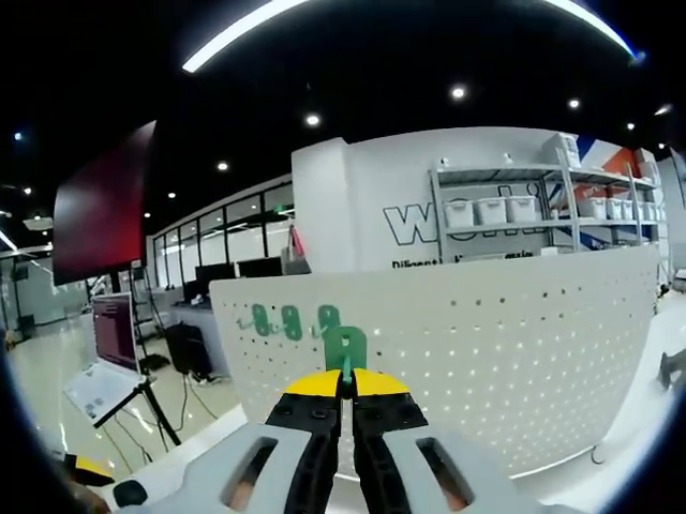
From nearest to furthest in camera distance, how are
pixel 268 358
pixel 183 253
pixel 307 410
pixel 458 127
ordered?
1. pixel 307 410
2. pixel 268 358
3. pixel 458 127
4. pixel 183 253

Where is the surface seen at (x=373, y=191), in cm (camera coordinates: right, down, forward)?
(32.4, -89.5, 264.4)

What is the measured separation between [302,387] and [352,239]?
96.90 inches

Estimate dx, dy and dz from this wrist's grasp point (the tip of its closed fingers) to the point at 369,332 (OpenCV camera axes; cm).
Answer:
(1.2, 1.5, 10.1)

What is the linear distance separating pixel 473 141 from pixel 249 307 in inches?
116.40

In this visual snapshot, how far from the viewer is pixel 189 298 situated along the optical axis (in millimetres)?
2208

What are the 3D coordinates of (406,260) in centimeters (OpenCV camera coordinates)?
(69.8, -4.5, 258.2)

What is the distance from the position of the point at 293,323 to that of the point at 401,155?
273.5 cm

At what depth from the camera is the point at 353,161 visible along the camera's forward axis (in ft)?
8.858

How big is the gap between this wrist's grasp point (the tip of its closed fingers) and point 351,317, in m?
0.106

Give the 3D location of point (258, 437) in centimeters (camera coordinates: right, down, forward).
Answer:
(-2.6, 5.1, 4.8)

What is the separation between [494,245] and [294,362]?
2586 millimetres

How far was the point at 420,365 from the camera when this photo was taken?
212 millimetres

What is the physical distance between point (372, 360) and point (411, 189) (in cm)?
256.9

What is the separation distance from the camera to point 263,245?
379.7cm

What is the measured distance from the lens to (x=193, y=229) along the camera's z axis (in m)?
4.324

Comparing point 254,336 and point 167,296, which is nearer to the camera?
point 254,336

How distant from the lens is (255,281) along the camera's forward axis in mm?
277

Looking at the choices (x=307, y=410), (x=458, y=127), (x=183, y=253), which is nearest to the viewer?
(x=307, y=410)

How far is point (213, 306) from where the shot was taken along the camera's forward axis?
0.320 meters

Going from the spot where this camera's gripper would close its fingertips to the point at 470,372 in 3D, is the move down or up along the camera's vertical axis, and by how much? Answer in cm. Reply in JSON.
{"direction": "down", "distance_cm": 5.7}

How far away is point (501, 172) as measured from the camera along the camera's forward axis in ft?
5.851

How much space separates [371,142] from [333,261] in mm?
1601

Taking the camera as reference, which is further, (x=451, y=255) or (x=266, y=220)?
(x=266, y=220)

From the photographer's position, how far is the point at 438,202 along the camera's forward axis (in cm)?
180.8

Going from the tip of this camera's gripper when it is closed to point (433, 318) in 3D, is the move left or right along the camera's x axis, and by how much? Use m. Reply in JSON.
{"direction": "right", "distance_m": 0.072}

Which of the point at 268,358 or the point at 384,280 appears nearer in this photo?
the point at 384,280
